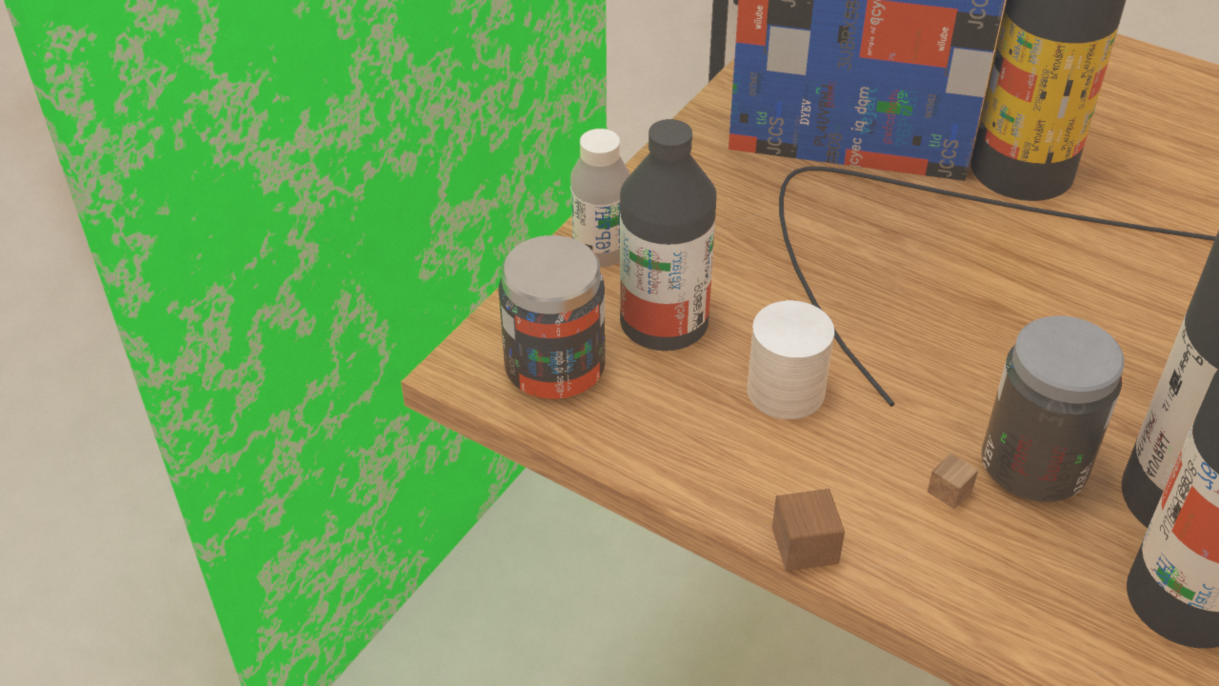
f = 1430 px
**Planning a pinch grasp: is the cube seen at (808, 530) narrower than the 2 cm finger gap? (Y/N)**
N.

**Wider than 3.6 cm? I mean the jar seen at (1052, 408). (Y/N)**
Y.

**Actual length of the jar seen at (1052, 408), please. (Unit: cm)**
12.6 cm.

